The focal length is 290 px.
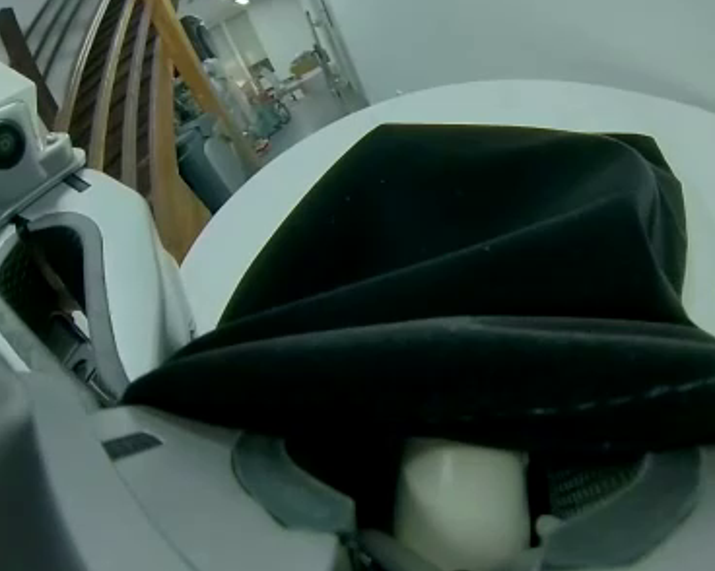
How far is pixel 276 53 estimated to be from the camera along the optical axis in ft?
12.10

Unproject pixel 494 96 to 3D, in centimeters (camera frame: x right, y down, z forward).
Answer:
(17.0, -25.0, 30.5)

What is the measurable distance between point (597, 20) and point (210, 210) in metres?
2.36

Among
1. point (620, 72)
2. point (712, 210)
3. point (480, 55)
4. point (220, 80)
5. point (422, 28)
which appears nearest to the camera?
point (712, 210)

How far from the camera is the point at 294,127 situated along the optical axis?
3.35 metres

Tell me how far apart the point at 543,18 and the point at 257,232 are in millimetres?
507

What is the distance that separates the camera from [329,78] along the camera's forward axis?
3319mm

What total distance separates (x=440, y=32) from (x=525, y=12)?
38.0cm

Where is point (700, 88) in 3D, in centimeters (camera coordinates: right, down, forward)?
(33.1, -18.3, 11.4)

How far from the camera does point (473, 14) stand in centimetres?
40.7

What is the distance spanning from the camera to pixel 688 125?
0.13m

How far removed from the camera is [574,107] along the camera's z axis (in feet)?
0.71

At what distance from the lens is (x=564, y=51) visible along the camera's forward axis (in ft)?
0.86

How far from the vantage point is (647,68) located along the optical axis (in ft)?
0.53

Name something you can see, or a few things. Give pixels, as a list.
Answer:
- black velvet drawstring bag (476,232)
- white plastic hair dryer (461,509)

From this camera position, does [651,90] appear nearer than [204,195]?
Yes

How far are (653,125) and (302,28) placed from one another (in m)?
4.93

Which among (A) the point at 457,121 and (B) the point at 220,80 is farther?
(B) the point at 220,80
